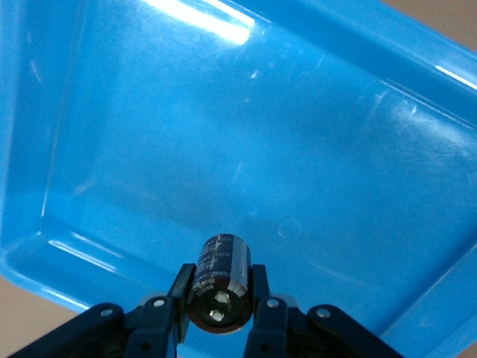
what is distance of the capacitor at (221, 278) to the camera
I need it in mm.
About 123 millimetres.

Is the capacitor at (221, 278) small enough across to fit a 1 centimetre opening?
no

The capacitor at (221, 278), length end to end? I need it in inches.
It's 2.0 inches long.

